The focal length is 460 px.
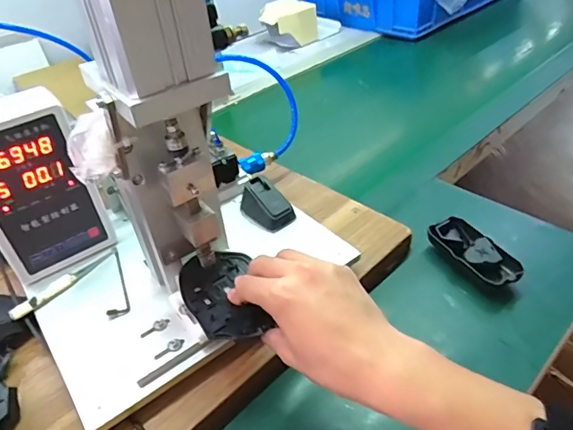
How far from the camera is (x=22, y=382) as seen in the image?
0.44m

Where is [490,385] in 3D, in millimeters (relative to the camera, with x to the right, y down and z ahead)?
(135, 112, 303)

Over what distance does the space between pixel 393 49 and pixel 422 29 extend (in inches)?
4.00

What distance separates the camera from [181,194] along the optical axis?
0.37 m

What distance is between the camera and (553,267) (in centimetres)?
53.4

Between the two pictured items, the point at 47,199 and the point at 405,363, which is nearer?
the point at 405,363

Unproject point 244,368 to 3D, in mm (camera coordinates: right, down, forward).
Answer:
(-39, 142, 425)

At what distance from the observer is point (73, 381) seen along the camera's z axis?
1.314 feet

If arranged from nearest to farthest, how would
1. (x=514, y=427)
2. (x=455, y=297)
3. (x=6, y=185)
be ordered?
(x=514, y=427)
(x=6, y=185)
(x=455, y=297)

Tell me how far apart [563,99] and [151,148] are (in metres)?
1.04

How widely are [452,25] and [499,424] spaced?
1.18m

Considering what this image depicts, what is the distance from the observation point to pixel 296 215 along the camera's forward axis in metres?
0.55

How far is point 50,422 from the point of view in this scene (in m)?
0.41

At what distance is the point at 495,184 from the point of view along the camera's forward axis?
52.56 inches

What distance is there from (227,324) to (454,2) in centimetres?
98.9

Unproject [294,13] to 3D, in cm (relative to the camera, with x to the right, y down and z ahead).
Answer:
(2.0, -48.7, 110.7)

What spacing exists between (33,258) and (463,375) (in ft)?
1.41

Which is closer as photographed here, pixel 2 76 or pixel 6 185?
pixel 6 185

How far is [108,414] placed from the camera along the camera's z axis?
14.80 inches

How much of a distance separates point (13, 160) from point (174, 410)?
10.81 inches

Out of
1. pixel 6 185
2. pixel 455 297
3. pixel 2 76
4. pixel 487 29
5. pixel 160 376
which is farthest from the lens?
pixel 487 29

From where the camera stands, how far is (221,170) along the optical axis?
561 mm

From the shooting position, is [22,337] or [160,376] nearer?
[160,376]
